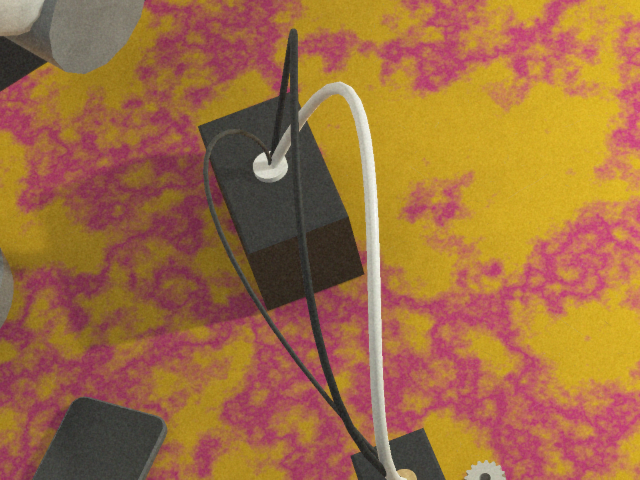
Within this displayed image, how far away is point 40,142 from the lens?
1.74m

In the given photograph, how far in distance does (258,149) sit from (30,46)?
19.3 cm

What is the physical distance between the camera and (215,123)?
1.61 metres

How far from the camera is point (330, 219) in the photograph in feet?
5.07

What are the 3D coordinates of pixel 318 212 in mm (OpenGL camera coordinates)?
(-1, 20, -1551)

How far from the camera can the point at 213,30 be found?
5.816ft

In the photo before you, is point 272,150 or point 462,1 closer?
point 272,150

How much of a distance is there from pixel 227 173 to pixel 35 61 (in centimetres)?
151.9

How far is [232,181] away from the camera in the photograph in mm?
1581

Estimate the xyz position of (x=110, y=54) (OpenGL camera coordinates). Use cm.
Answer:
(-16.1, 14.2, -166.7)

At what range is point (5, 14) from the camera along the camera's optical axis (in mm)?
1560

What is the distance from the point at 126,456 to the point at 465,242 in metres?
0.30

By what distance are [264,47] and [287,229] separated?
0.833 feet

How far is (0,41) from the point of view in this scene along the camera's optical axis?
3.09 m

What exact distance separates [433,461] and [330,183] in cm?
26.5

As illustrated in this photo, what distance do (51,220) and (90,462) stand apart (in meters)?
0.23

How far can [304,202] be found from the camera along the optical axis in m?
1.56

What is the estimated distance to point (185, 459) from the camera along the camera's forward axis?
1545 mm

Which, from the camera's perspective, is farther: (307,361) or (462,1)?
(462,1)

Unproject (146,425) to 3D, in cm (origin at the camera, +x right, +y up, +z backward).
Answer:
(-12.4, -13.3, -155.7)
